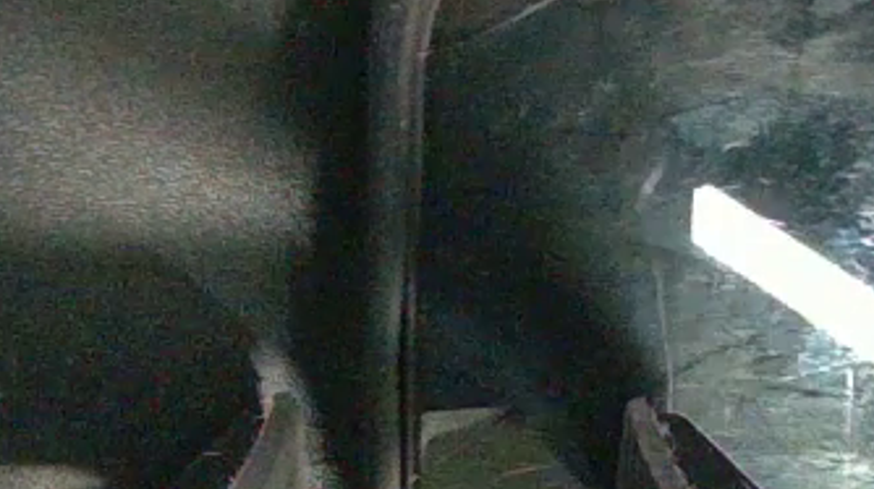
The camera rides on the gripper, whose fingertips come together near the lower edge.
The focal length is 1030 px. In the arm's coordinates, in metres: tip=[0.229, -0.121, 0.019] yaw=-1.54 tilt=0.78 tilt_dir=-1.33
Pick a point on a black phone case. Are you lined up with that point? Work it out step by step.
Black phone case: pixel (396, 265)
Spot straight below the gripper: (436, 451)
Gap right in the image ≈ -0.001 m
Gap up in the image ≈ 0.019 m
Image right, in the arm's axes = (cos(yaw), sin(yaw)) = (cos(-1.54), sin(-1.54)) = (0.031, -1.000)
Image up, in the arm's axes = (-sin(yaw), cos(yaw)) = (1.000, 0.031)
Move = gap right × image right + gap up × image up = -0.001 × (0.031, -1.000) + 0.019 × (1.000, 0.031) = (0.019, 0.002) m
Target = tip + move = (0.229, -0.121) + (0.019, 0.002) = (0.248, -0.119) m
Length of the move = √(0.019² + 0.002²) = 0.019 m
Lined up (within 0.02 m)? 0.019 < 0.02, so yes
